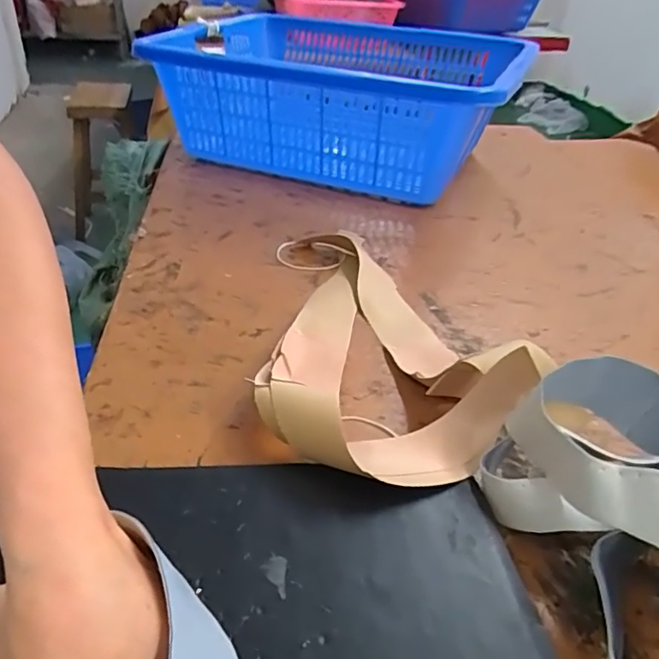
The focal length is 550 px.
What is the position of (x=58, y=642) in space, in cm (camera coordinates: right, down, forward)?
(-9.7, 11.2, 18.2)

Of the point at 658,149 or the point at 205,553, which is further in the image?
the point at 658,149

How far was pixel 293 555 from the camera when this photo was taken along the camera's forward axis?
0.316 m

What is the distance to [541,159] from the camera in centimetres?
98.1

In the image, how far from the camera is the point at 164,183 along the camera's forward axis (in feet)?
2.569

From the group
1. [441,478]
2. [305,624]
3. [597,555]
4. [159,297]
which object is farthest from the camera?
[159,297]

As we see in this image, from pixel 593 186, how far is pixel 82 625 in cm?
90.3

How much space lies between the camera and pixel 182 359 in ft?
1.590

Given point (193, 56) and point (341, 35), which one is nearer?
point (193, 56)

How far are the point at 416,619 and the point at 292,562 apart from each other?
74 mm

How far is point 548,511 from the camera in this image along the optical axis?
345mm

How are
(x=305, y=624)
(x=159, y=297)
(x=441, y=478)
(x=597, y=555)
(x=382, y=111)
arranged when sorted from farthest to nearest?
(x=382, y=111) → (x=159, y=297) → (x=441, y=478) → (x=597, y=555) → (x=305, y=624)

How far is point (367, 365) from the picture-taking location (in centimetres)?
50.3

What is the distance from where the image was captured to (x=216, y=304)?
560 millimetres

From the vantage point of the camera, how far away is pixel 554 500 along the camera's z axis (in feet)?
1.133

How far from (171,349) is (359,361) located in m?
0.171

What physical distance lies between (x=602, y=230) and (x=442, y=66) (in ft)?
1.322

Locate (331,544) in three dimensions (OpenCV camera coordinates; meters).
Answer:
(0.000, 0.129, 0.325)

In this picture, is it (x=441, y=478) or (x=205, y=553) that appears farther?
(x=441, y=478)

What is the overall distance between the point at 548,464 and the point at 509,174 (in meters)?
0.687

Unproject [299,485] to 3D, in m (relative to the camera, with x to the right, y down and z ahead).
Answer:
(-0.021, 0.105, 0.362)

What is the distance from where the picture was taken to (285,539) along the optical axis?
12.77 inches

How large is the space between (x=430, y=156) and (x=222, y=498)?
587 millimetres
